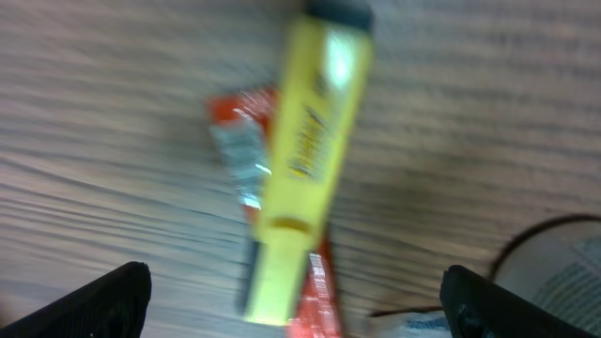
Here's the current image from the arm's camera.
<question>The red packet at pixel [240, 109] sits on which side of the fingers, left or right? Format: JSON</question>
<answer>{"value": "left"}</answer>
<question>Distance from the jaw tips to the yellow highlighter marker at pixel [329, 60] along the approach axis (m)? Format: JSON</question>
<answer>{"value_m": 0.023}</answer>
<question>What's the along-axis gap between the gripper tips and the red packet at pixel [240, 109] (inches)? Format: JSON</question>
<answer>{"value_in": 1.5}</answer>
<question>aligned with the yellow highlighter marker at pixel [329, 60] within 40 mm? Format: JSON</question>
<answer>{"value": false}</answer>
